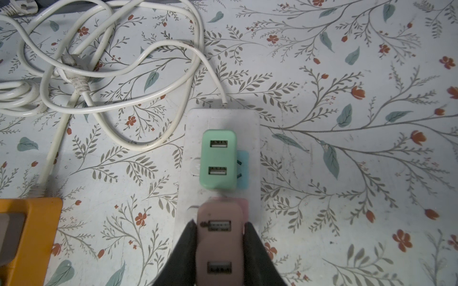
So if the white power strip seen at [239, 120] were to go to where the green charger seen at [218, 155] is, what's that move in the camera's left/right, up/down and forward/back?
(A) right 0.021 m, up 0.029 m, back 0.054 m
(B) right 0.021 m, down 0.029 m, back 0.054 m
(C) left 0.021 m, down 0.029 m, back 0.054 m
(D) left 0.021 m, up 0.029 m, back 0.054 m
(C) left 0.021 m, down 0.029 m, back 0.054 m
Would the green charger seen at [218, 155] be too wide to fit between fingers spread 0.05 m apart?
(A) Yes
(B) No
(B) No
